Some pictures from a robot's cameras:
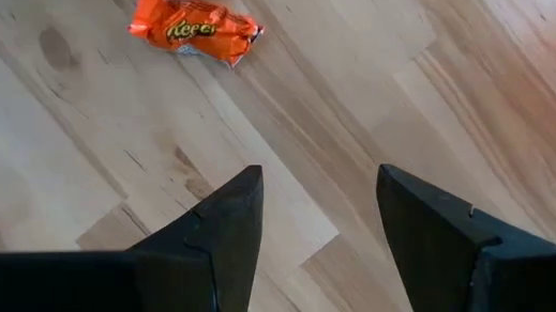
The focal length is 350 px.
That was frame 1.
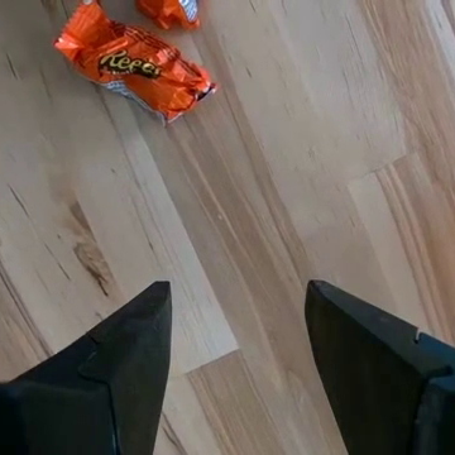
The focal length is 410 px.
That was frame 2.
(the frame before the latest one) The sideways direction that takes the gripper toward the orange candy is left.
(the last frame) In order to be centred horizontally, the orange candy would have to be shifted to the right.
